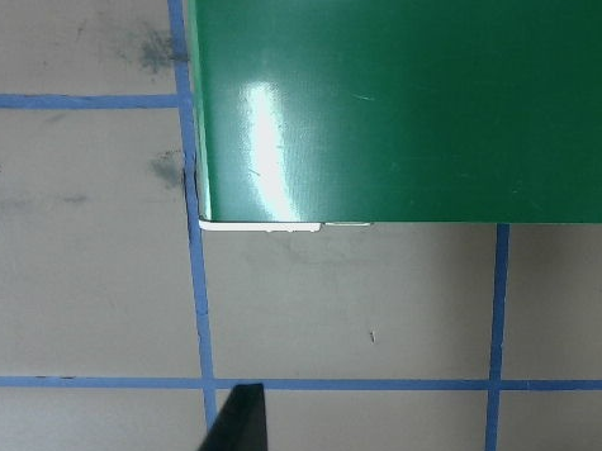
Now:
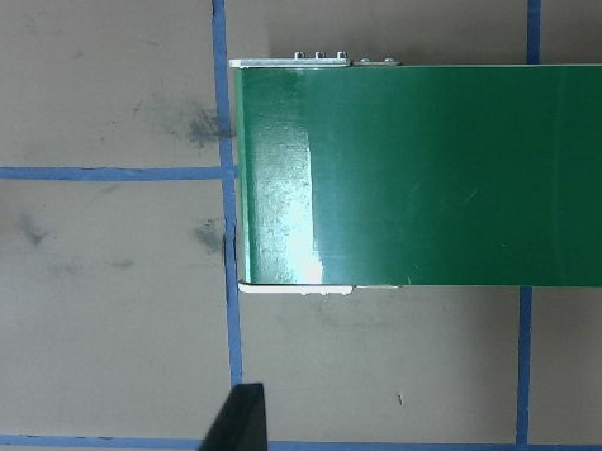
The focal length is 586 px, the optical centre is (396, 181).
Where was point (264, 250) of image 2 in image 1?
[226, 184]
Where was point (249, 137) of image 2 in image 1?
[205, 60]
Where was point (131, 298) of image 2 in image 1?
[86, 235]
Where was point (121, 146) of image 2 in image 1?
[65, 70]
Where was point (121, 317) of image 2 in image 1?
[76, 255]
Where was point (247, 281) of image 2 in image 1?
[209, 218]
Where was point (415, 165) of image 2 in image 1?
[388, 93]
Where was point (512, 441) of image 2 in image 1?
[485, 377]
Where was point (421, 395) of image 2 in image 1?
[394, 333]
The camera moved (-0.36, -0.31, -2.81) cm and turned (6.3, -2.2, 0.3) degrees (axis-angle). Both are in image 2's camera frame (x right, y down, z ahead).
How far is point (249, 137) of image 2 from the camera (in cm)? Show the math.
Match in image 1: (205, 60)
Lens distortion: small
Corrected for the turn = (205, 60) rotated by (-6.3, 2.2, -0.3) degrees = (232, 128)
Shift in x = 232 - 249 = -17 px
Pixels from centre = 232 - 396 = -164 px
Depth = (focal length · move right - pixels from centre · move ahead) / shift = (586 · (-0.36) - (-164) · (-2.81)) / (-17) = (-210.96 - 460.84) / (-17) = -671.8 / (-17) = 39.5 cm
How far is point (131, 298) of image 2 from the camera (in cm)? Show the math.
Match in image 1: (86, 235)
Lens distortion: small
Corrected for the turn = (86, 235) rotated by (-6.3, 2.2, -0.3) degrees = (110, 301)
Shift in x = 110 - 131 = -21 px
Pixels from centre = 110 - 396 = -286 px
Depth = (focal length · move right - pixels from centre · move ahead) / shift = (586 · (-0.36) - (-286) · (-2.81)) / (-21) = (-210.96 - 803.66) / (-21) = -1014.62 / (-21) = 48.3 cm
